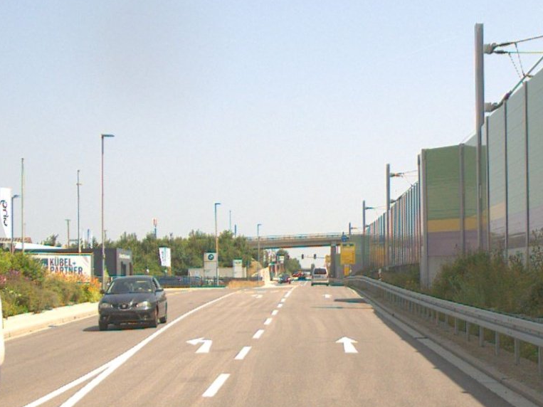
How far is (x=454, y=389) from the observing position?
15049 mm

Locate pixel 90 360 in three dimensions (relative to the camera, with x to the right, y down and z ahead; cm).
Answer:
(-339, 280, 2157)

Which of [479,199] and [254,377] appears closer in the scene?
[254,377]

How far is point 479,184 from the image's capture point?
4392 cm

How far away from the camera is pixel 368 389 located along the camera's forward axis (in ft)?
49.6

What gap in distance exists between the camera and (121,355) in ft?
72.2

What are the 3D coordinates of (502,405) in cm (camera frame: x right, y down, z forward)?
(270, 226, 1324)

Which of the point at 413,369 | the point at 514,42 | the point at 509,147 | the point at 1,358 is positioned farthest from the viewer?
the point at 514,42

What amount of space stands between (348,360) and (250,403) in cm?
662

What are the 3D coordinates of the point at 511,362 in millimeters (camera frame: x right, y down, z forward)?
(3971, 2510, 18764)

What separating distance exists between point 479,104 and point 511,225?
359 inches

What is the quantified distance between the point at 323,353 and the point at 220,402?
783 centimetres

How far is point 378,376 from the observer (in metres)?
17.0

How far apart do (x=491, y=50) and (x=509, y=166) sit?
9.43 metres

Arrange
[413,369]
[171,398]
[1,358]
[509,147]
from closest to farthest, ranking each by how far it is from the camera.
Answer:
[171,398]
[1,358]
[413,369]
[509,147]

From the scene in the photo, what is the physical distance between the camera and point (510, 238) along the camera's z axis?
3647 cm

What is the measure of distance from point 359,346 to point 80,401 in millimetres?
9883

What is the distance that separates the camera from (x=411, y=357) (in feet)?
68.1

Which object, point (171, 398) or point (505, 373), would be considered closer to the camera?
point (171, 398)

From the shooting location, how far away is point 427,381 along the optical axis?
16.2m

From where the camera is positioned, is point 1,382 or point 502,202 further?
point 502,202

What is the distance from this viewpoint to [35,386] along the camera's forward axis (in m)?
16.9

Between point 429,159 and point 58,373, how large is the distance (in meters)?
33.8
